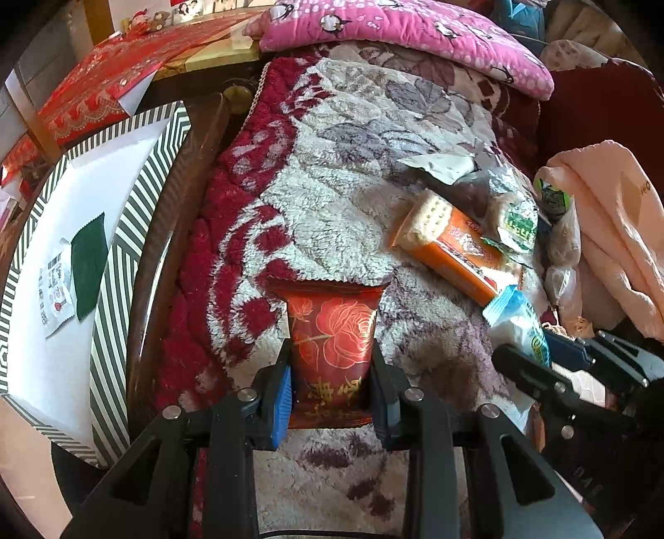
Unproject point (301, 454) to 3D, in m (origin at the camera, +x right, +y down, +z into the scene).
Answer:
(-0.018, 0.110, 0.132)

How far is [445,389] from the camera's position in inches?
5.89

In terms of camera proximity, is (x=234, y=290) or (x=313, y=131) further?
(x=313, y=131)

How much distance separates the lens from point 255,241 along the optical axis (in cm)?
18.7

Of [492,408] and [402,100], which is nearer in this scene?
[492,408]

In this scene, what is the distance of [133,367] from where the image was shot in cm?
13.0

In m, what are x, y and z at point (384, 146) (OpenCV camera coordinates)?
(0.053, -0.131, 0.223)

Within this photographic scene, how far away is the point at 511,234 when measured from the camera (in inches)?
6.31

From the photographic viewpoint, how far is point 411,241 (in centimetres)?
17.3

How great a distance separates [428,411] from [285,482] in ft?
0.400

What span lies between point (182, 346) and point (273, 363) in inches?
2.88

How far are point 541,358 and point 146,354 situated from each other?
260mm

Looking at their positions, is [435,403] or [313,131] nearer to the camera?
[435,403]

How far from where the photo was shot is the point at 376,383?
0.086m

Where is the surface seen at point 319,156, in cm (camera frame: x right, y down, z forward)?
(-1.0, -10.8, 20.8)

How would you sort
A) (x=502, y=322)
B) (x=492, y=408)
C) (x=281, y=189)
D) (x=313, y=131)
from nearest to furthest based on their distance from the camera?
(x=492, y=408) → (x=502, y=322) → (x=281, y=189) → (x=313, y=131)

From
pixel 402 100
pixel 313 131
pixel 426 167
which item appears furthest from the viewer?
pixel 402 100

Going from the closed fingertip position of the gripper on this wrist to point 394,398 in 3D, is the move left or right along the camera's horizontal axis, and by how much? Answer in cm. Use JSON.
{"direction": "right", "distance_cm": 2.1}

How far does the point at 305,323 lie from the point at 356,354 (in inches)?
0.91

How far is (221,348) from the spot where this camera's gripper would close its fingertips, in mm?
79

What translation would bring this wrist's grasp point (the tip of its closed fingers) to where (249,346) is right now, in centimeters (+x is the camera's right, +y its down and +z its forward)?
(-5.3, 0.9, 2.6)

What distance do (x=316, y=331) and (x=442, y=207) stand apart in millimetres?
152

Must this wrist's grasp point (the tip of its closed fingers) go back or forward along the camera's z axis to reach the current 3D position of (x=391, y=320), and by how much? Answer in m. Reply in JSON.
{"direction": "forward", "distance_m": 0.036}

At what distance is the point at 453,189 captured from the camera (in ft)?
0.645

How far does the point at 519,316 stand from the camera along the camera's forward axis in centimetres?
11.5

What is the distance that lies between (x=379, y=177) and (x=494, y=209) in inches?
4.12

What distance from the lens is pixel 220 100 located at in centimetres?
25.1
